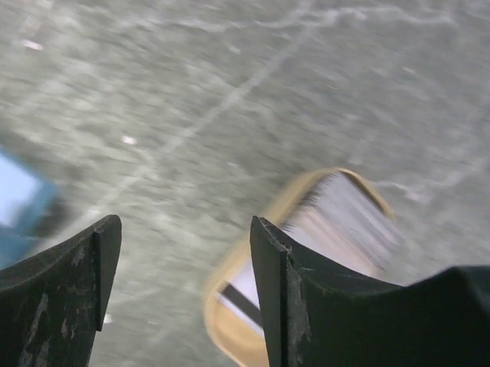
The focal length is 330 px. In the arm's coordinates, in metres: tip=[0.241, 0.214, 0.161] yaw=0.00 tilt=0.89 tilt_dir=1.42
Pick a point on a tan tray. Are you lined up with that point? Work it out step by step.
Tan tray: at (237, 339)
Spot straight below the gripper: (161, 203)
Gap right in the image ≈ 0.067 m
Gap up in the image ≈ -0.122 m
Image right, in the arm's axes = (cos(yaw), sin(yaw)) = (cos(0.00), sin(0.00)) = (1.000, 0.000)
Image up, in the arm's axes = (-sin(yaw), cos(yaw)) = (0.000, 1.000)
Move = gap right × image right + gap up × image up = 0.067 × (1.000, 0.000) + (-0.122) × (0.000, 1.000) = (0.067, -0.122) m
Target = tip + move = (0.241, 0.214) + (0.067, -0.122) = (0.308, 0.092) m
Length of the move = √(0.067² + (-0.122)²) = 0.139 m
Lined up (within 0.02 m)? 0.139 ≥ 0.02, so no
